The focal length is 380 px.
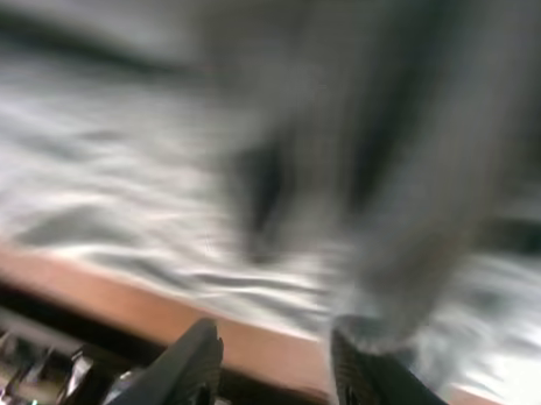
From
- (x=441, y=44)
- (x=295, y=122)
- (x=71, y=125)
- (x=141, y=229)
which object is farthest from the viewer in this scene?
(x=141, y=229)

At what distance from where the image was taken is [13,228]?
6.19 inches

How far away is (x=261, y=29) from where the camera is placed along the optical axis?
7.0 centimetres

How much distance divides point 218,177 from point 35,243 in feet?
0.334

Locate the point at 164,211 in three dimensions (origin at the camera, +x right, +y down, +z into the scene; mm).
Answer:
(-34, 3, 123)

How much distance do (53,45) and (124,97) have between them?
0.73 inches

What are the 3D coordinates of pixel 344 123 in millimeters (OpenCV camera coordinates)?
(16, -16, 79)

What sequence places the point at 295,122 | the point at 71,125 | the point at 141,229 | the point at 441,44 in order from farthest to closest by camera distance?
1. the point at 141,229
2. the point at 71,125
3. the point at 295,122
4. the point at 441,44

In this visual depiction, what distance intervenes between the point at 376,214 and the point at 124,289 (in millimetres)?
164

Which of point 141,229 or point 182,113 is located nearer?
point 182,113

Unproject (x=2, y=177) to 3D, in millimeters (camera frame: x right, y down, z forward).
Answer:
(-96, -9, 136)

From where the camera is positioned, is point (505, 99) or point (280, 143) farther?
point (280, 143)

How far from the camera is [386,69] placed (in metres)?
0.067

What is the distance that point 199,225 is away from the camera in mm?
123

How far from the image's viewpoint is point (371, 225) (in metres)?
0.098

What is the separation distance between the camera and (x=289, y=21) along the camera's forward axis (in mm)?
67

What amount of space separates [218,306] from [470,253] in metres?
0.098

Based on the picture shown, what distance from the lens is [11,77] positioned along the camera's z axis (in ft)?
0.325

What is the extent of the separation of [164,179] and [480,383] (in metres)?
0.133

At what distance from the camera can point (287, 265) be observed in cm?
12.5

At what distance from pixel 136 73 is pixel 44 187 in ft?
0.238

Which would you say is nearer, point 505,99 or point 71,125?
point 505,99

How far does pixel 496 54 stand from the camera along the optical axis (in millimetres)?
59
